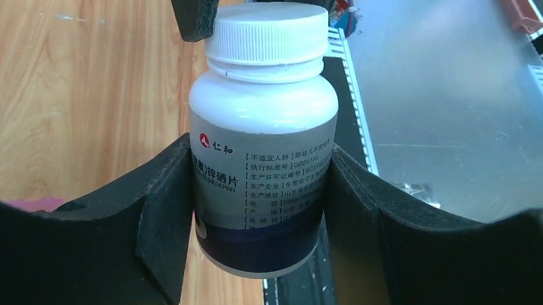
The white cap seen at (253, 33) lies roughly 7 cm from the fingertips.
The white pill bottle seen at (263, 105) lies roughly 6 cm from the fingertips.
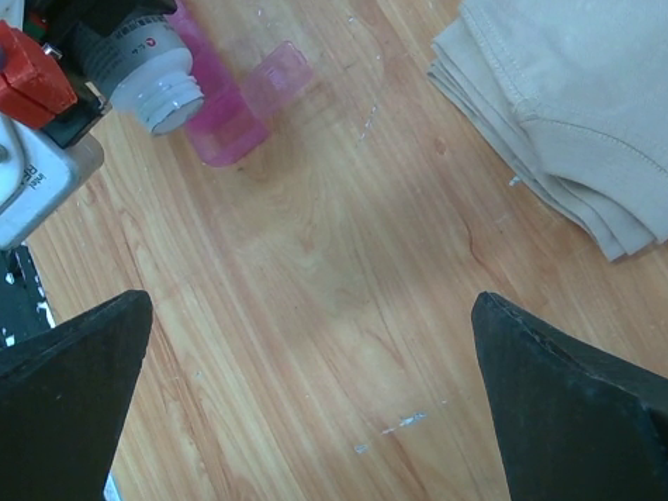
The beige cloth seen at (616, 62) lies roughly 19 cm from the fingertips.
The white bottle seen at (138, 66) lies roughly 18 cm from the fingertips.
